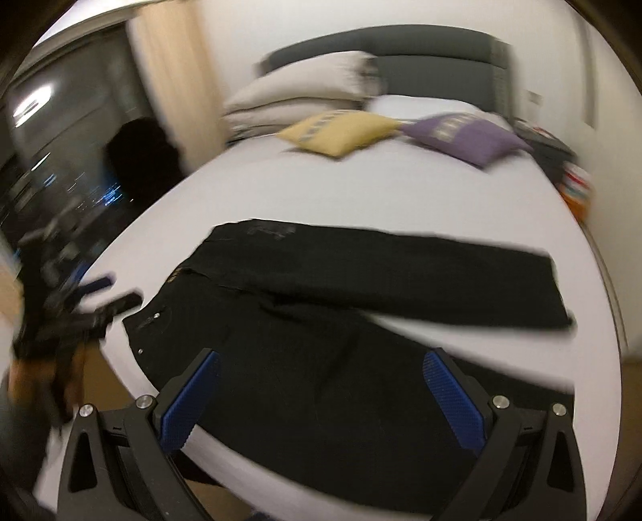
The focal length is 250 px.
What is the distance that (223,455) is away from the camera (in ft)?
0.689

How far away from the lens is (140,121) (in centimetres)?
116.9

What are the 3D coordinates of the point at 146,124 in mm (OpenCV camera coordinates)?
(-1278, -1135, 1221)

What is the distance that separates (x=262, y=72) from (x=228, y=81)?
1.568 feet

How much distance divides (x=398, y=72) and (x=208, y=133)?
1.830 metres

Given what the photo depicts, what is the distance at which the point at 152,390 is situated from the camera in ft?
0.904

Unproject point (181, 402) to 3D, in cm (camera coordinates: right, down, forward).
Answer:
(-5.2, 4.8, 7.4)

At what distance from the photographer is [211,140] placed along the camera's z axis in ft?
6.673

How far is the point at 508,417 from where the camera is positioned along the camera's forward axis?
6.0cm

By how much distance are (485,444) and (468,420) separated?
0.78 inches

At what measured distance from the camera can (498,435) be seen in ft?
0.175

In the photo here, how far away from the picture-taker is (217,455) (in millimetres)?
210

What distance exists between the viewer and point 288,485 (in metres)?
0.179

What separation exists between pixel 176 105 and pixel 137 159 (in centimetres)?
77.7

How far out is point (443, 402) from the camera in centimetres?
9.4

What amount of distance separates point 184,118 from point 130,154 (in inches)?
30.20

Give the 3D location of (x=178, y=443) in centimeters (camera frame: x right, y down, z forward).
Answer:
(-5.2, 6.1, 6.5)

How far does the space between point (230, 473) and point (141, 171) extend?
6.350ft
